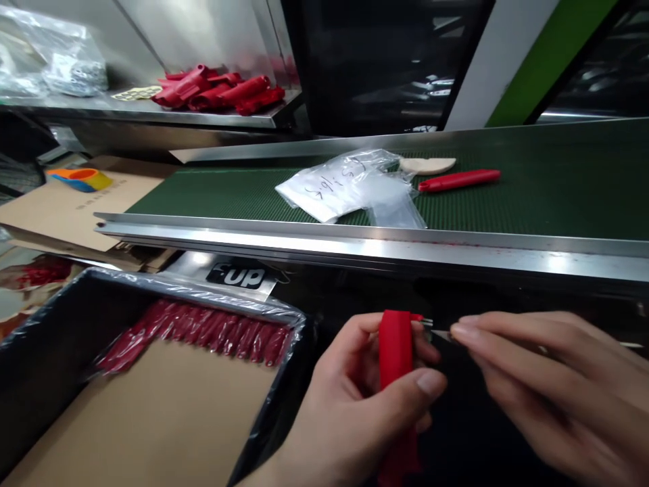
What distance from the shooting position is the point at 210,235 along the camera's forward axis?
1.465 feet

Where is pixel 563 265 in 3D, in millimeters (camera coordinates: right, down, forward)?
(278, 34, 222)

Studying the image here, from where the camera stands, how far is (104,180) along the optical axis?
81.8cm

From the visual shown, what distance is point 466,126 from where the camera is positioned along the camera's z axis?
0.526 metres

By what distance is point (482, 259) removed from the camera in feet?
0.820

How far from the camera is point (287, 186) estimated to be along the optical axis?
44.7cm

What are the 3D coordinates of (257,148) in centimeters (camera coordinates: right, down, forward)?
(-18.6, -35.7, 63.3)

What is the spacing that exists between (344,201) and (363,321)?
0.286 m

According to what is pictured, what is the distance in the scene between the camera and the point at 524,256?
0.240m

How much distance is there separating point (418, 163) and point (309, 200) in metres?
0.221

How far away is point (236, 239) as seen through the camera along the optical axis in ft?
1.369

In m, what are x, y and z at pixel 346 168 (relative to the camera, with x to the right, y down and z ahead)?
(0.044, -0.194, 0.420)

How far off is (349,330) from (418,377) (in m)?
0.052

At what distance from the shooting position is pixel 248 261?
0.659 metres

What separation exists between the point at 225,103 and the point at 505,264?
59.0 centimetres

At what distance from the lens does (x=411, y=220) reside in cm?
32.7
